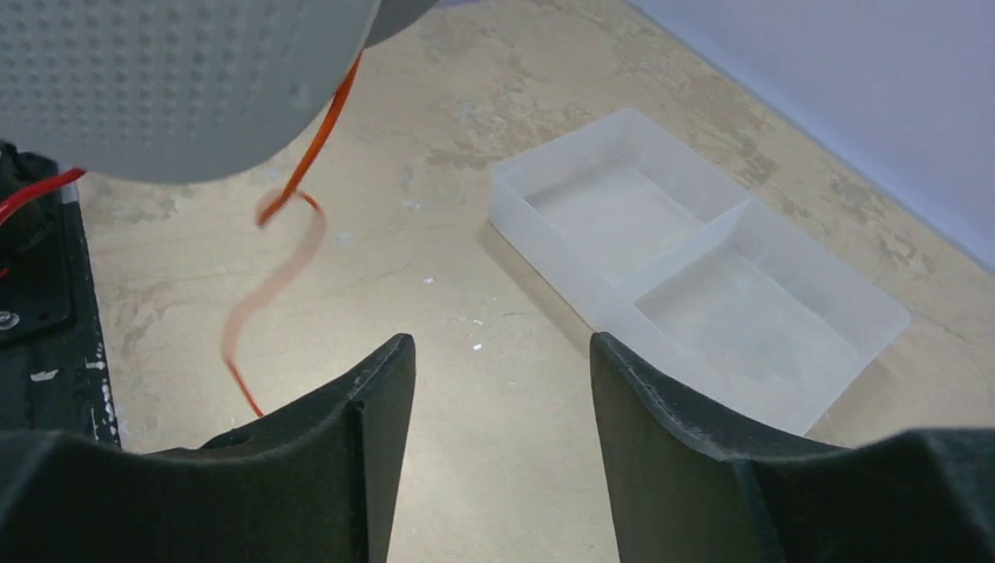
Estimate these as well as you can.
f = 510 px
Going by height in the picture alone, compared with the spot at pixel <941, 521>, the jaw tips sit higher.
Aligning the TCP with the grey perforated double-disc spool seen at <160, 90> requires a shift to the left.
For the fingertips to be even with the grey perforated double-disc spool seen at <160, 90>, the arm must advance 0.015m.
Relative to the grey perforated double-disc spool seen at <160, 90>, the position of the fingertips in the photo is lower.
